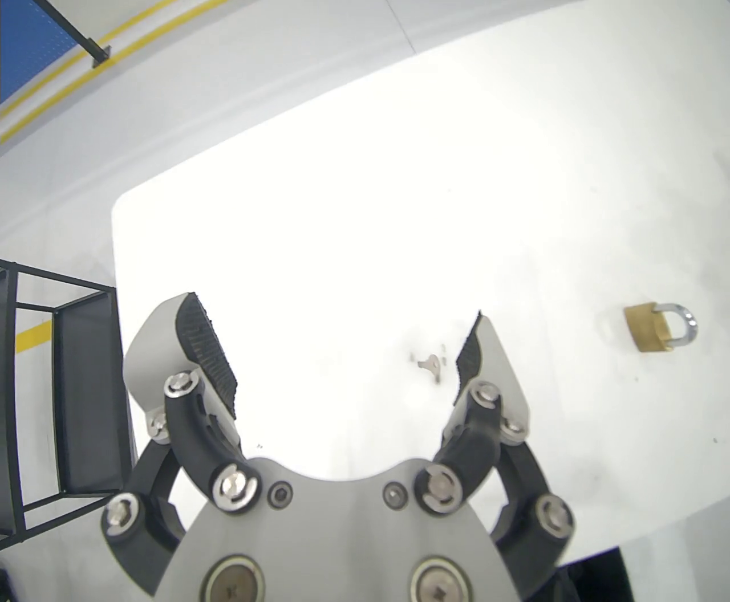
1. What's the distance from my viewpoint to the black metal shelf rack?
Judging by eye, the black metal shelf rack is 100.5 cm from the camera.
